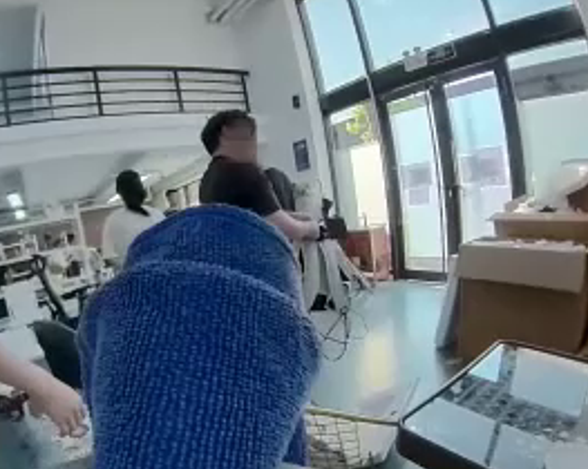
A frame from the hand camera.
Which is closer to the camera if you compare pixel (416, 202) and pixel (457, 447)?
pixel (457, 447)
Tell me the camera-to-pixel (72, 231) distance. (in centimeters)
393
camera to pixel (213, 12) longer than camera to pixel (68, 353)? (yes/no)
Yes.
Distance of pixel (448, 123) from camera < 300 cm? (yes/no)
No.
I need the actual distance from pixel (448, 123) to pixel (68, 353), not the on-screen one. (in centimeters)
461
